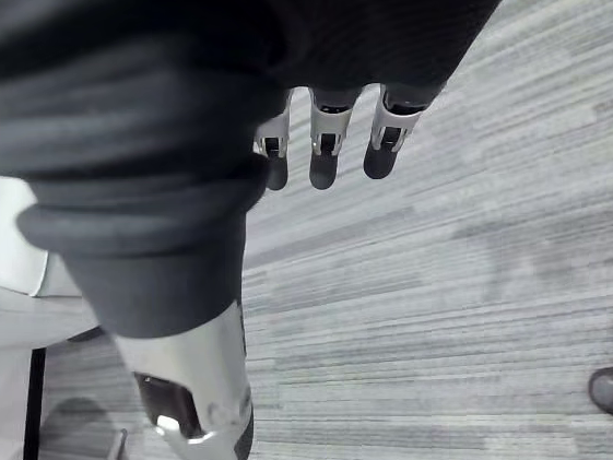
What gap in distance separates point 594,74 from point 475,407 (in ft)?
1.633

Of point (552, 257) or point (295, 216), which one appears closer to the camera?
point (552, 257)

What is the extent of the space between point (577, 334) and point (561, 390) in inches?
2.93

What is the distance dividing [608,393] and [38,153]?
0.587m

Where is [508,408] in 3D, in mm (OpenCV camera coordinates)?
(273, 242, 459)

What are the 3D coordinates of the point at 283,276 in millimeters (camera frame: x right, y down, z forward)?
(-49, 99, 694)

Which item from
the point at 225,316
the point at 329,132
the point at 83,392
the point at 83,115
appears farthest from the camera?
the point at 83,392

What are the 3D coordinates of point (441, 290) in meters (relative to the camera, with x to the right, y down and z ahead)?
(0.211, 0.094, 0.532)

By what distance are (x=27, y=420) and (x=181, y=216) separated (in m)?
1.481

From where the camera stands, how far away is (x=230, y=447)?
0.238 ft

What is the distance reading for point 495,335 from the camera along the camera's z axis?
48.5cm

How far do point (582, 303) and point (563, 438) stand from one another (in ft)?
0.568

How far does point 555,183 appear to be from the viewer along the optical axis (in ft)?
1.619

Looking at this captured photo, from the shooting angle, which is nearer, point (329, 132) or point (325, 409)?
point (329, 132)

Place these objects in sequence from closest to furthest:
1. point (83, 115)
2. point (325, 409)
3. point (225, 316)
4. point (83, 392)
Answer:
point (83, 115)
point (225, 316)
point (325, 409)
point (83, 392)

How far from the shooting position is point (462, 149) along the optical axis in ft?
1.853

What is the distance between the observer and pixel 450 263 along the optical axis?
53.4cm

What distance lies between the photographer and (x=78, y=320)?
0.678m

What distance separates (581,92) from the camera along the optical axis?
0.502 m

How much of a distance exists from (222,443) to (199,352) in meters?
0.028

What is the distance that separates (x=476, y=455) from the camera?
0.463 m

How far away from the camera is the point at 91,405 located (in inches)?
37.39

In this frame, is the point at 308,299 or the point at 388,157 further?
the point at 308,299
